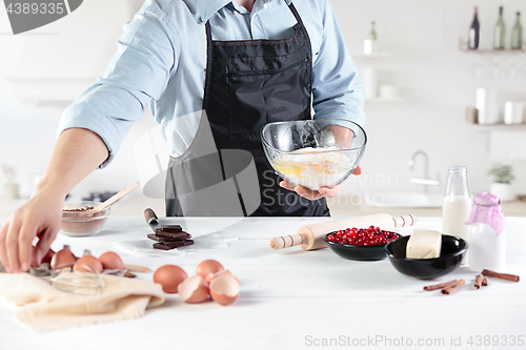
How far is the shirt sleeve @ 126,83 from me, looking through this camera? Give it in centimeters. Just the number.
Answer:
155.1
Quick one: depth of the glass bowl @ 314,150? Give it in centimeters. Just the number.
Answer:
158.3
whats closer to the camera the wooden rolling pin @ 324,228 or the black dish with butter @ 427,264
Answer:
black dish with butter
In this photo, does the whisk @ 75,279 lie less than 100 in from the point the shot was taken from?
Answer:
Yes
